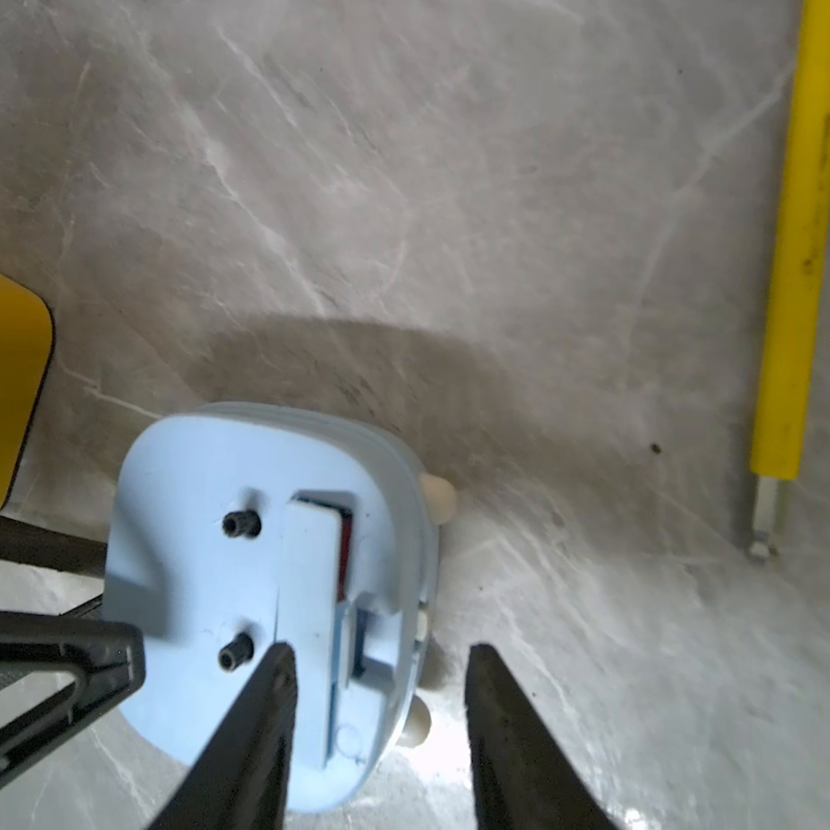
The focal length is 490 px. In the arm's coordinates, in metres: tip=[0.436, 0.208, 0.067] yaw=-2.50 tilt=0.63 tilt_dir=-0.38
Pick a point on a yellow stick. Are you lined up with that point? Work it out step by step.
Yellow stick: at (823, 48)
Where the gripper would land if lowered vertically: (409, 631)
Error right in the image ≈ 0.091 m
Error up in the image ≈ 0.125 m
Image right, in the arm's axes = (cos(yaw), sin(yaw)) = (cos(-2.50), sin(-2.50)) = (-0.801, -0.598)
Image up, in the arm's axes = (-sin(yaw), cos(yaw)) = (0.598, -0.801)
Move = error right * image right + error up * image up = 0.091 * (-0.801, -0.598) + 0.125 * (0.598, -0.801) = (0.002, -0.155) m
New position = tip + move = (0.436, 0.208) + (0.002, -0.155) = (0.438, 0.053) m
Distance to move = sqrt(0.002^2 + (-0.155)^2) = 0.155 m
Lined up (within 0.02 m)? 0.155 >= 0.02, so no
